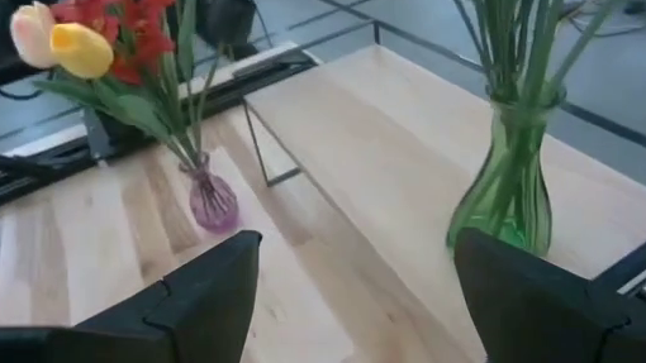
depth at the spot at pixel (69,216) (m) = 0.61
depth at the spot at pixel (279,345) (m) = 0.42
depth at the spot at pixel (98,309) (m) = 0.48
